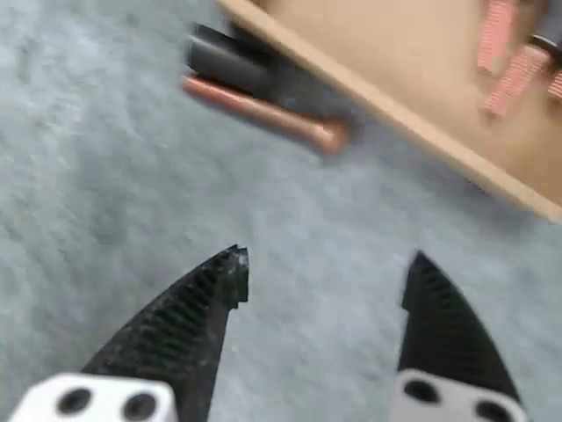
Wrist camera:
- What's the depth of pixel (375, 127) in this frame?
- 180mm
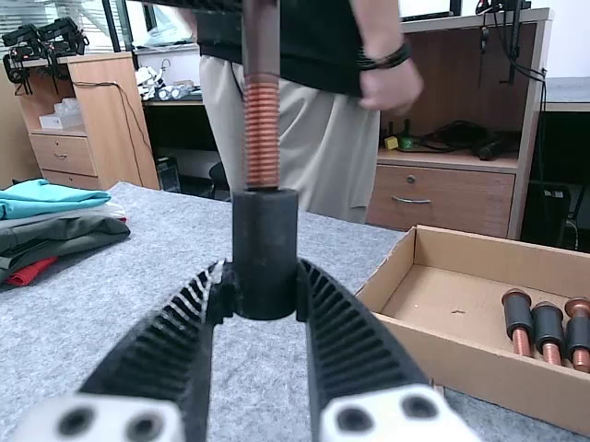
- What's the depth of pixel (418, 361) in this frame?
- 273mm
